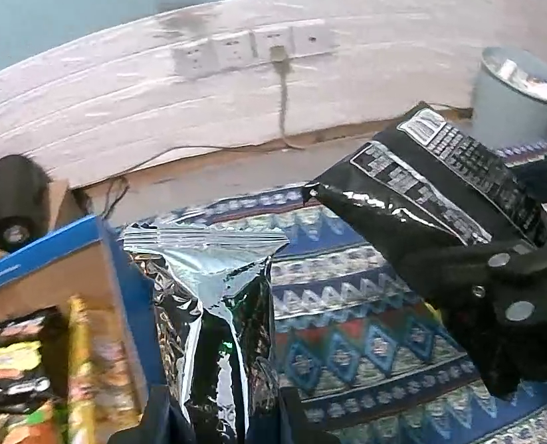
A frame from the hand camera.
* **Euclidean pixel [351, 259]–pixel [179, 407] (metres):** 0.289
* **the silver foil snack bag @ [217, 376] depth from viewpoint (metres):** 0.097
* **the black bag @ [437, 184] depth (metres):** 0.149
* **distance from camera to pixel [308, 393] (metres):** 0.282
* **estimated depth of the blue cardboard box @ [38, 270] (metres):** 0.287
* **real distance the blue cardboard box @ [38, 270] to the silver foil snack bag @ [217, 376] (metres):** 0.257
